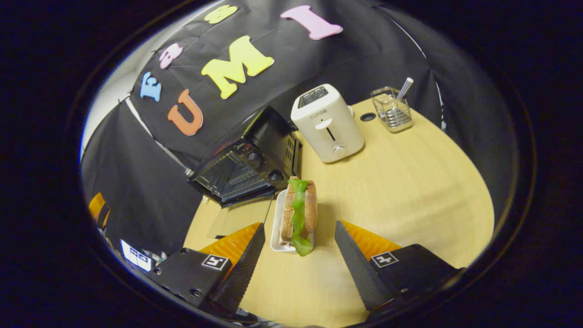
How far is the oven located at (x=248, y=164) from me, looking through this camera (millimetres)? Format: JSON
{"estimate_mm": 293}
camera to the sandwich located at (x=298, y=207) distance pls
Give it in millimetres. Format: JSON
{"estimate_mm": 153}
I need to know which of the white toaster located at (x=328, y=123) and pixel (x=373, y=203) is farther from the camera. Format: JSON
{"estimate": "white toaster located at (x=328, y=123)"}
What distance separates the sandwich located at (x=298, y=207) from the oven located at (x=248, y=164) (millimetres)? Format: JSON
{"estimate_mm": 180}
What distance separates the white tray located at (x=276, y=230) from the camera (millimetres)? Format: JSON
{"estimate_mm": 226}
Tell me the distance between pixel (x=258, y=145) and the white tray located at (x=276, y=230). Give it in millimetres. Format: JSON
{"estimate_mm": 179}
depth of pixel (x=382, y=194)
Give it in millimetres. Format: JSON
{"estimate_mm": 207}
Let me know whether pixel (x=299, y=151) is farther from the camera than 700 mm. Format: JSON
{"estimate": false}
